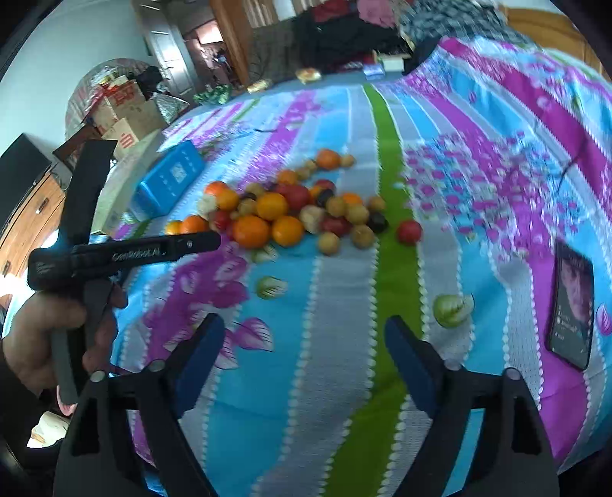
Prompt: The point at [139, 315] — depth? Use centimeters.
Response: 24.8

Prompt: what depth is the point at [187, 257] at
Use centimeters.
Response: 30.5

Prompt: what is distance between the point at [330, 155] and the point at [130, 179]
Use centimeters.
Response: 34.7

